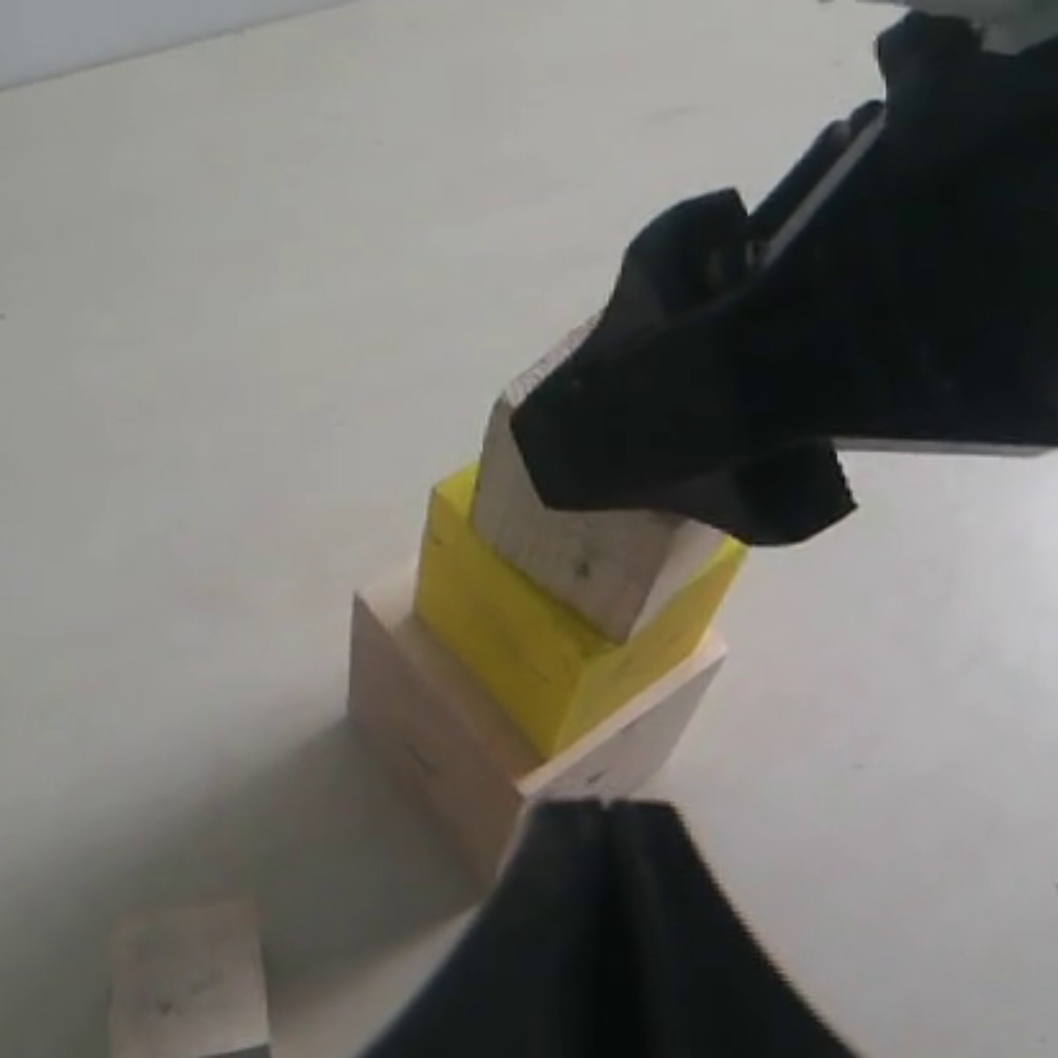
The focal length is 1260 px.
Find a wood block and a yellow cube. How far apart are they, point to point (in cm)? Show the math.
Wood block: pixel (188, 1033), depth ~ 32.8 cm
Yellow cube: pixel (548, 668), depth ~ 31.5 cm
Gap in the image plane ~ 13.3 cm
Depth gap = 32.8 - 31.5 = 1.3 cm
Distance = sqrt(gap in the image plane**2 + depth gap**2) = sqrt(13.3**2 + 1.3**2) = 13.4 cm
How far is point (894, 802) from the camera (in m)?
0.45
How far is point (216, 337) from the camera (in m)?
0.51
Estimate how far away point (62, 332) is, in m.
0.50
